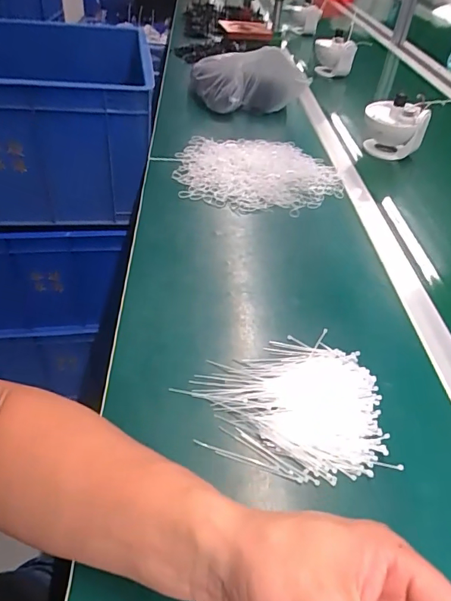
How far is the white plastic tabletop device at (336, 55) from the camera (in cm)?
134.0
